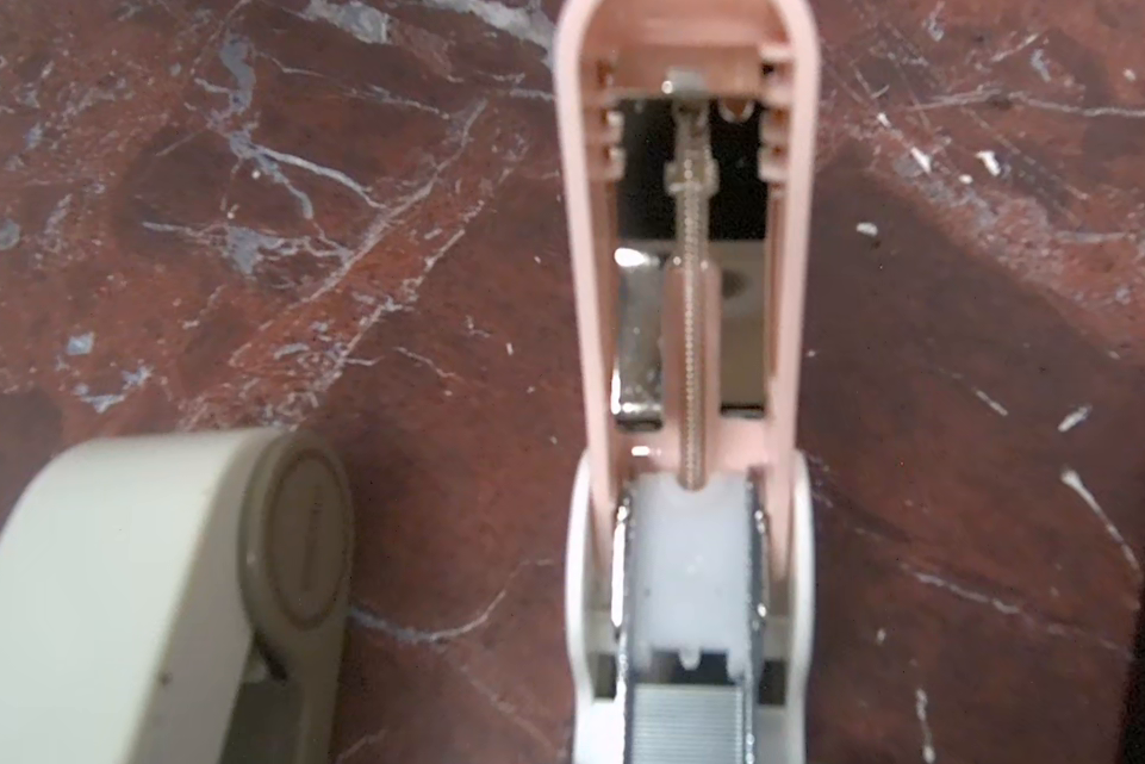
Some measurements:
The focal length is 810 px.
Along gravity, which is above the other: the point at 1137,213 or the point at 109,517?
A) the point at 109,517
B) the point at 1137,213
A)
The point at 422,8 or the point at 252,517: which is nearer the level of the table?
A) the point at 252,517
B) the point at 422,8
B)
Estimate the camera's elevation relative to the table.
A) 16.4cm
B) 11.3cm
B)
